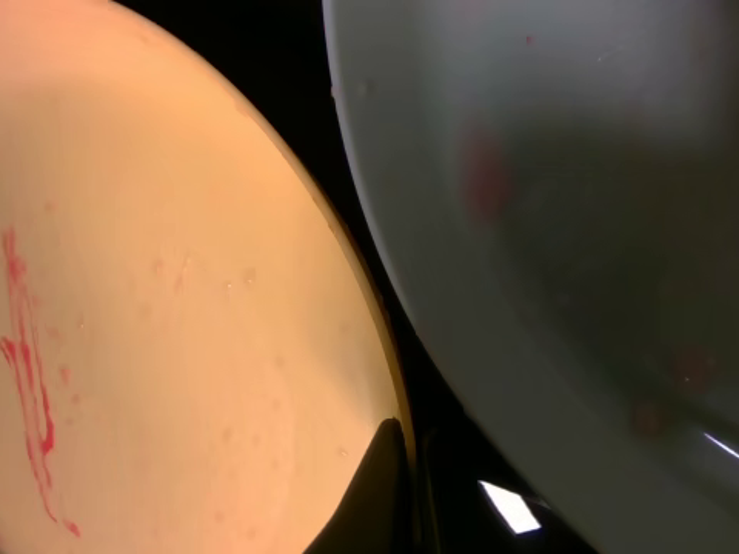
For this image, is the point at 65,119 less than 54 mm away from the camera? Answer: no
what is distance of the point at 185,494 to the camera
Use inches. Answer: 4.9 in
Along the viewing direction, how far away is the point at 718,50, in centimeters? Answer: 6.6 cm
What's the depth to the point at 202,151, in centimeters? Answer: 10.4 cm
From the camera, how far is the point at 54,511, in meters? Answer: 0.145 m
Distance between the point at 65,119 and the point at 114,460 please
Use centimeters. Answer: 8.5 cm
